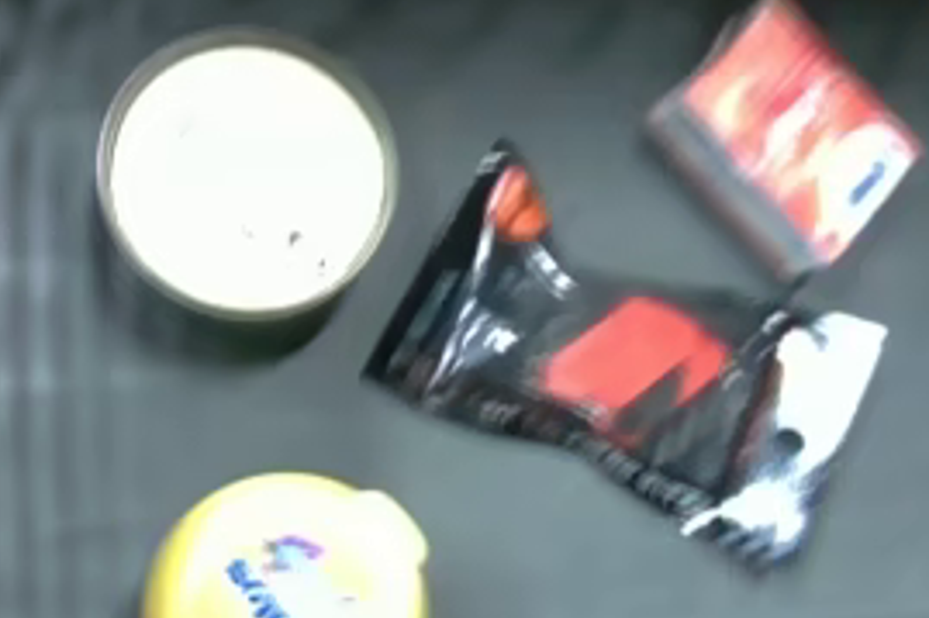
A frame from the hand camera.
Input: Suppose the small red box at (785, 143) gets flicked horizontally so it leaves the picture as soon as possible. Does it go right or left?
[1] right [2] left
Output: 1
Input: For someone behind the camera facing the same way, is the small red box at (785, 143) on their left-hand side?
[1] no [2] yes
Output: 1
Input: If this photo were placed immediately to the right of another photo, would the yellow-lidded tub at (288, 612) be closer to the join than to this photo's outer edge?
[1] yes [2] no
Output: 1
